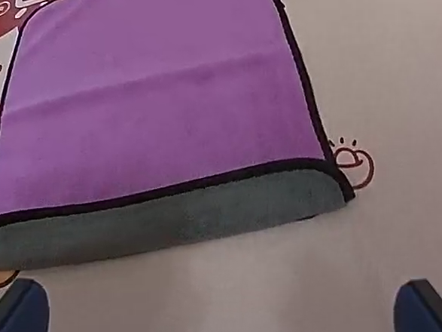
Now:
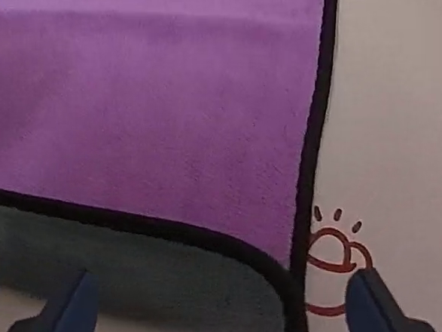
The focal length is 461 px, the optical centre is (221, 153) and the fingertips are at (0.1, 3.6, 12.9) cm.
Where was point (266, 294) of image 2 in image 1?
[329, 181]
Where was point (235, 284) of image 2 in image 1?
[311, 181]
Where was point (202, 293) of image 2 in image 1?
[296, 192]
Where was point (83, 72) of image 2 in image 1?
[161, 113]
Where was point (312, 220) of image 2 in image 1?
[330, 146]
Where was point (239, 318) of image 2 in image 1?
[318, 200]
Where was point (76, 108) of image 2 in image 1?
[169, 133]
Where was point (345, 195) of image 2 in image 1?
[341, 130]
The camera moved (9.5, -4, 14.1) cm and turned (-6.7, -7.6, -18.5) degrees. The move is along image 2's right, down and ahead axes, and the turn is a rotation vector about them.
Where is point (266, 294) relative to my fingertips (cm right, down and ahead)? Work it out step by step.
In image 1: (329, 181)
Lens distortion: small
Without the rotation = (329, 181) rotated by (6.7, 7.6, 18.5) degrees = (388, 172)
Shift in x = 388 - 266 = 122 px
Pixels from centre = 388 - 221 = 167 px
Depth = (focal length * move right - pixels from centre * move ahead) / shift = (461 * 9.5 - 167 * 14.1) / 122 = (4379.5 - 2354.7) / 122 = 2024.8 / 122 = 16.6 cm
Right of the camera ~ 1.7 cm
Down from the camera ~ 5.3 cm
Offset = (right, down, depth) - fingertips = (1.7, 5.3, 16.6) - (0.1, 3.6, 12.9) = (1.6, 1.7, 3.7) cm
Would closing now pinch that exact spot? no
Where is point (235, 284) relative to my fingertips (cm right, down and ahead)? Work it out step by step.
In image 1: (311, 181)
Lens distortion: small
Without the rotation = (311, 181) rotated by (6.7, 7.6, 18.5) degrees = (370, 166)
Shift in x = 370 - 235 = 135 px
Pixels from centre = 370 - 221 = 149 px
Depth = (focal length * move right - pixels from centre * move ahead) / shift = (461 * 9.5 - 149 * 14.1) / 135 = (4379.5 - 2100.9) / 135 = 2278.6 / 135 = 16.9 cm
Right of the camera = (x - centre x) * depth / focal length = (235 - 221) * 16.9 / 461 = 0.5 cm
Down from the camera = (y - centre y) * depth / focal length = (284 - 153) * 16.9 / 461 = 4.8 cm
Offset = (right, down, depth) - fingertips = (0.5, 4.8, 16.9) - (0.1, 3.6, 12.9) = (0.4, 1.2, 4.0) cm
Would closing now pinch that exact spot? no
